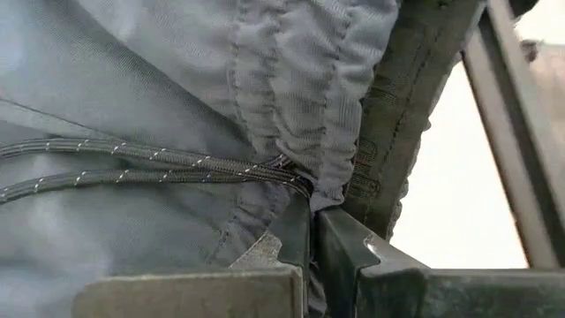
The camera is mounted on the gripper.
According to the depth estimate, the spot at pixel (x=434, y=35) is 3.2in from the camera.
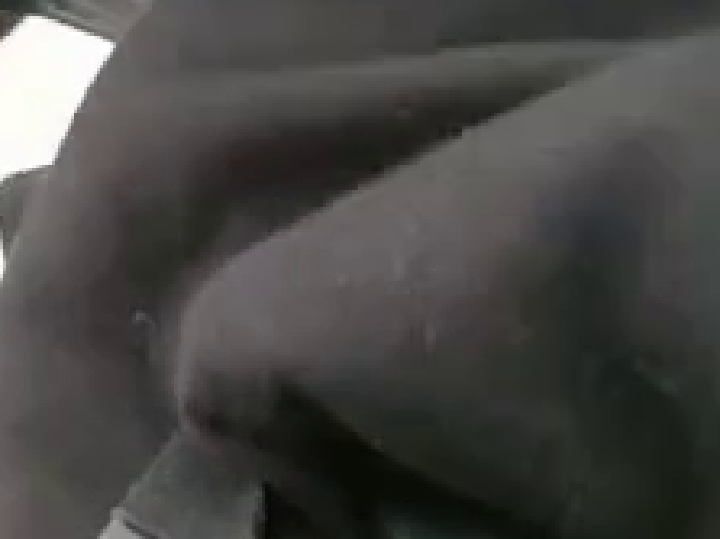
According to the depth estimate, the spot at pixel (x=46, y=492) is 4.4in from the camera.
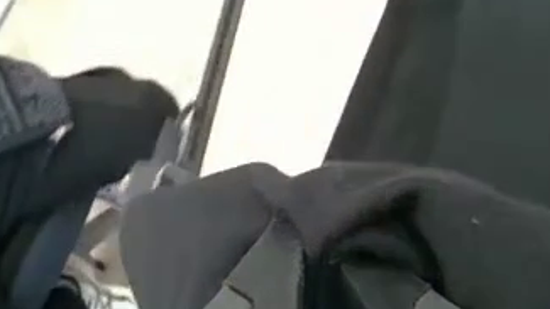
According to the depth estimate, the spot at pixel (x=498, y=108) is 14.6in from the camera.
